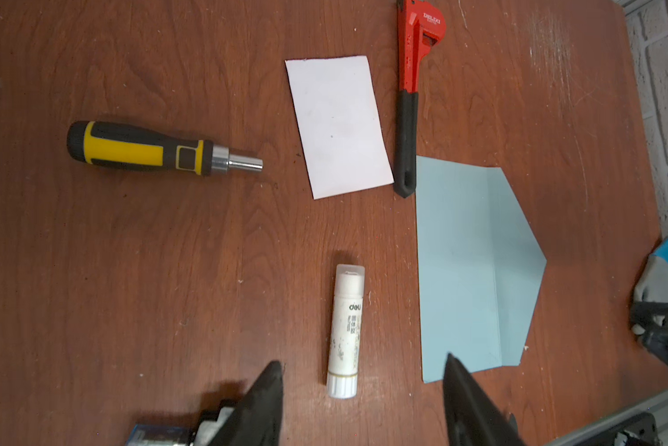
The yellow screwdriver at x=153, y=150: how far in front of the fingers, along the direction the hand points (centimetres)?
Around 13.9 cm.
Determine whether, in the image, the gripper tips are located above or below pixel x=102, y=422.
Above.
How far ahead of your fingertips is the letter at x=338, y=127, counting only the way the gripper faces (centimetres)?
Around 23.2 cm.
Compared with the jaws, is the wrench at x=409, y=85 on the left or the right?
Right.
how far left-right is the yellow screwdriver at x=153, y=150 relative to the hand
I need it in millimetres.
Left: 142 mm.
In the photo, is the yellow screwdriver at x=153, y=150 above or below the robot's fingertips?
Above.
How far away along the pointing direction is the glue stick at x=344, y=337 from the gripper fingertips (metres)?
Around 0.114 m.
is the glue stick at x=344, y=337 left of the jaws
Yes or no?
Yes.
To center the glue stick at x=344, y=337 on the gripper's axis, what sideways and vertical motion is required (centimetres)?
Left: 1.4 cm; down: 11.6 cm.
